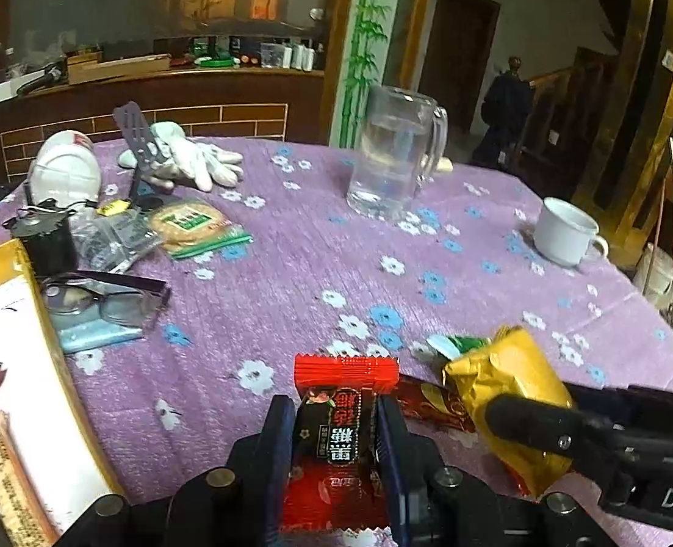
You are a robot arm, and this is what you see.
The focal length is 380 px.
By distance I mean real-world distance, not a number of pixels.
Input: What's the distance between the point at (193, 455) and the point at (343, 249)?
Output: As the crow flies, the point at (193, 455) to the point at (343, 249) is 24.5 cm.
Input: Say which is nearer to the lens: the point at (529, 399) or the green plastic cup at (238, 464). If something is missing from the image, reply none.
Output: none
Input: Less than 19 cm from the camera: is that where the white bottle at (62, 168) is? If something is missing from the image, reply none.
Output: no
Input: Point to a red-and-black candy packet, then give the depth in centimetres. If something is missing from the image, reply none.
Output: (337, 445), 10.6 cm
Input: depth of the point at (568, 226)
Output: The photo places the point at (568, 226) at a depth of 40.1 cm.
